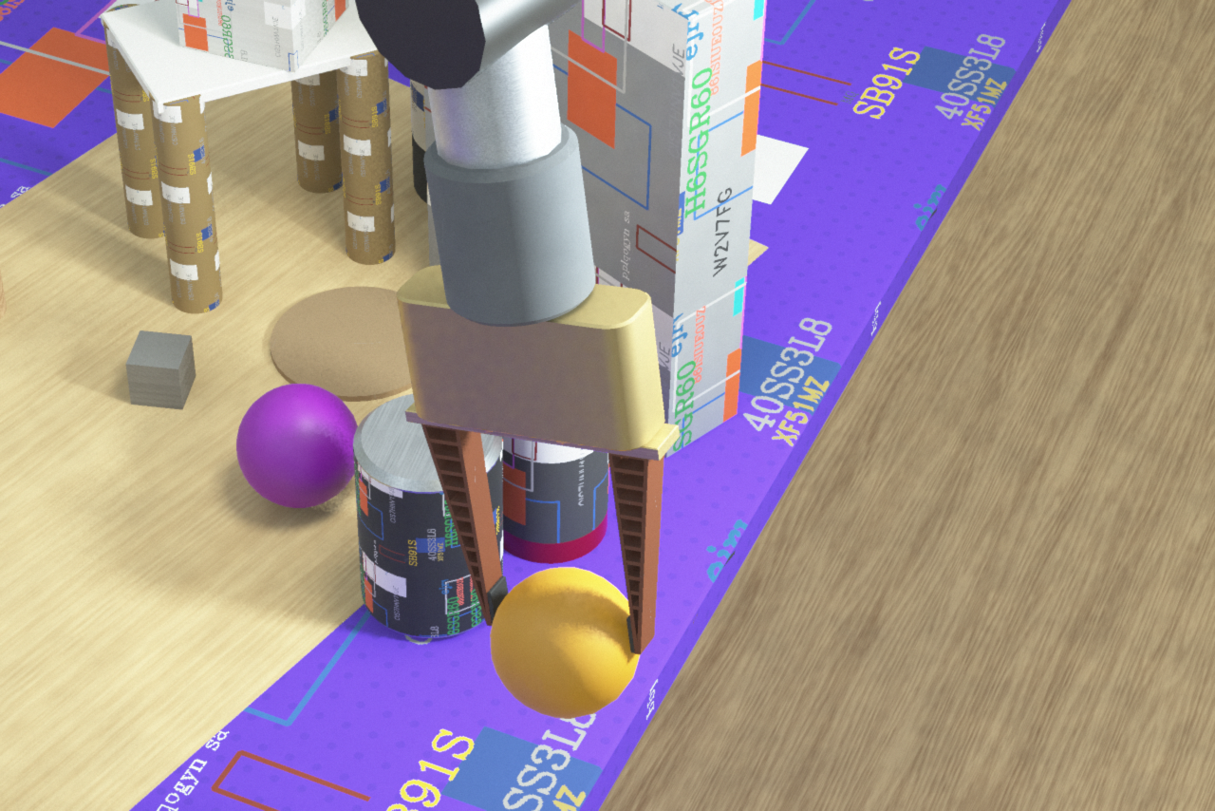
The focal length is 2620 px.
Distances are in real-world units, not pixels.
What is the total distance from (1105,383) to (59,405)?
173.5 centimetres

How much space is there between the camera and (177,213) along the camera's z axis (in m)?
1.493

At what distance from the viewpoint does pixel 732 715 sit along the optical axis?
257.9 cm

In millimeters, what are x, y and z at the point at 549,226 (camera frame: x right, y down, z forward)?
(-23, -69, 1013)

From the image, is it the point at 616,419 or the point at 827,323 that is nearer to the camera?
the point at 616,419

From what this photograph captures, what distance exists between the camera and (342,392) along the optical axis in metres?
1.484

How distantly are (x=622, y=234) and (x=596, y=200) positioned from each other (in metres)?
0.023

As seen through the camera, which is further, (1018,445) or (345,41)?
(1018,445)

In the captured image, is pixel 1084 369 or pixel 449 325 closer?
pixel 449 325

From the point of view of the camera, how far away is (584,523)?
1.378 m

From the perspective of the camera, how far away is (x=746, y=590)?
2.711 m

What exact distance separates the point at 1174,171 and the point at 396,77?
1776 mm

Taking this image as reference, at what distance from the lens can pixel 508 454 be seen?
1.349 metres

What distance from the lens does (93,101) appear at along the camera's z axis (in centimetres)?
170.4

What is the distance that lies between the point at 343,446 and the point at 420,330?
327mm

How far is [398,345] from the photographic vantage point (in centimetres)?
151.7

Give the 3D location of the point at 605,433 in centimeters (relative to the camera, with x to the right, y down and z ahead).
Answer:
(-0.1, 1.1, 105.2)
